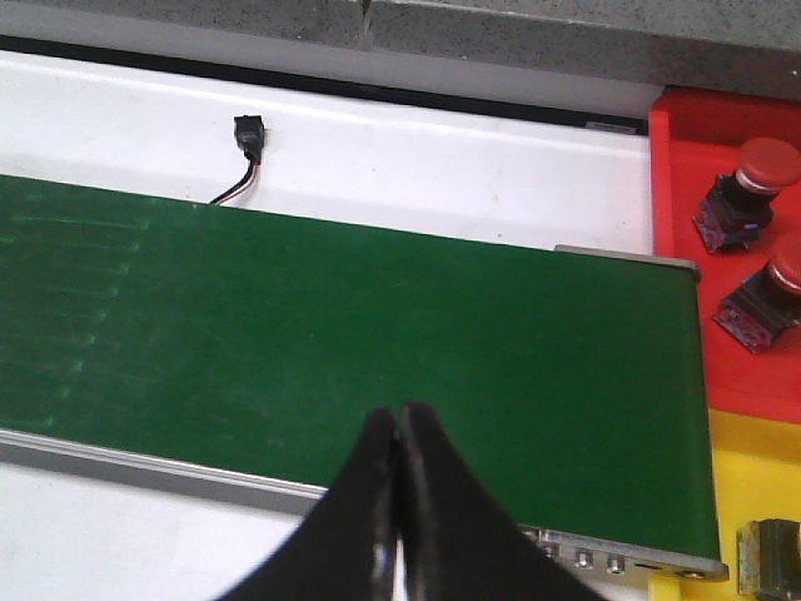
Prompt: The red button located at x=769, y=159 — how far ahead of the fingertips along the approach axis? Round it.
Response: approximately 27 centimetres

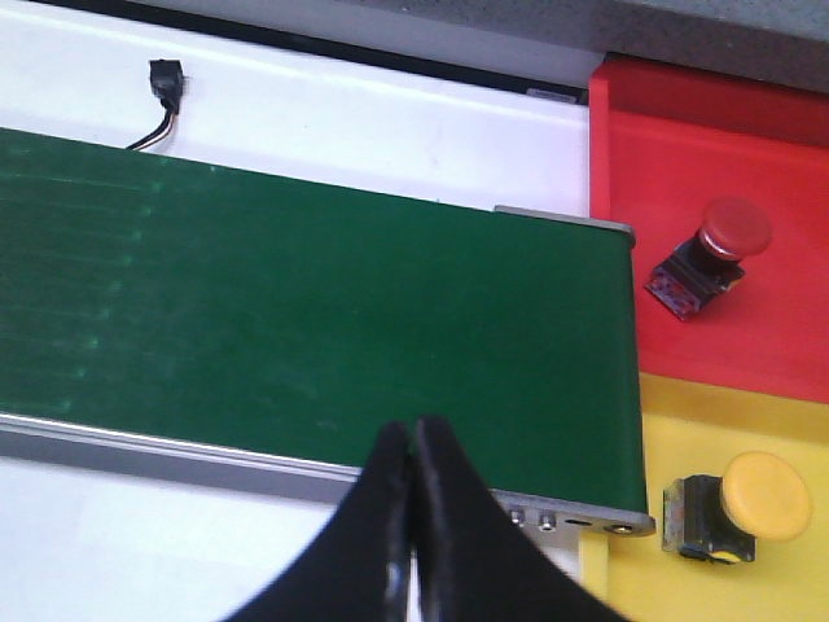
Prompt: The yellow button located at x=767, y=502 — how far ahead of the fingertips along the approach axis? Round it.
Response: approximately 13 centimetres

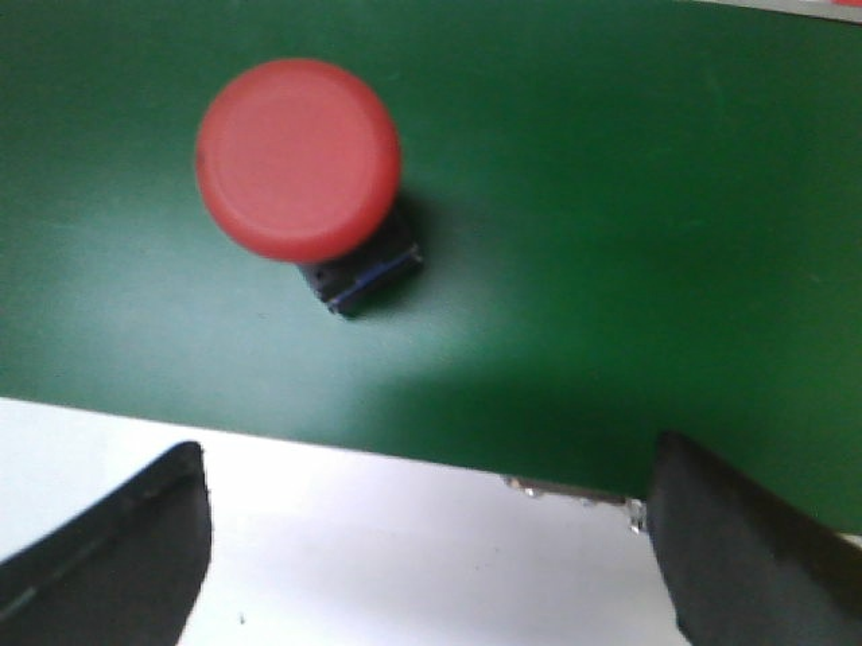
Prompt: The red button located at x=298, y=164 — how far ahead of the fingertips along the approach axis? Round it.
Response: approximately 2 centimetres

